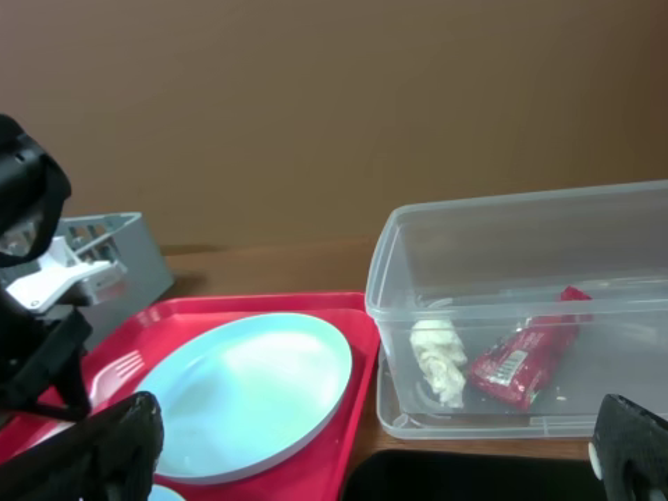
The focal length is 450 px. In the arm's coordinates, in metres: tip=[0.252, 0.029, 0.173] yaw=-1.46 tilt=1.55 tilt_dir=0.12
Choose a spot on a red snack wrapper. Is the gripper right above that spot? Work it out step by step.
Red snack wrapper: pixel (511, 373)
Going straight down, the gripper lands: below the picture
Error right in the picture ~ 0.065 m
Error up in the picture ~ 0.156 m
Picture right, in the arm's axes = (cos(yaw), sin(yaw)) = (cos(-1.46), sin(-1.46)) = (0.111, -0.994)
Picture up, in the arm's axes = (-sin(yaw), cos(yaw)) = (0.994, 0.111)
Move = error right * picture right + error up * picture up = 0.065 * (0.111, -0.994) + 0.156 * (0.994, 0.111) = (0.162, -0.047) m
Goal = tip + move = (0.252, 0.029) + (0.162, -0.047) = (0.414, -0.018) m
Length of the move = sqrt(0.162**2 + (-0.047)**2) = 0.169 m
Lined up (within 0.02 m)? 0.169 >= 0.02, so no
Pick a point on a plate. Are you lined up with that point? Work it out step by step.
Plate: pixel (248, 387)
Going straight down, the gripper lands: below the picture
Error right in the picture ~ -0.141 m
Error up in the picture ~ 0.224 m
Picture right, in the arm's axes = (cos(yaw), sin(yaw)) = (cos(-1.46), sin(-1.46)) = (0.111, -0.994)
Picture up, in the arm's axes = (-sin(yaw), cos(yaw)) = (0.994, 0.111)
Move = error right * picture right + error up * picture up = -0.141 * (0.111, -0.994) + 0.224 * (0.994, 0.111) = (0.207, 0.165) m
Goal = tip + move = (0.252, 0.029) + (0.207, 0.165) = (0.459, 0.194) m
Length of the move = sqrt(0.207**2 + 0.165**2) = 0.265 m
Lined up (within 0.02 m)? 0.265 >= 0.02, so no
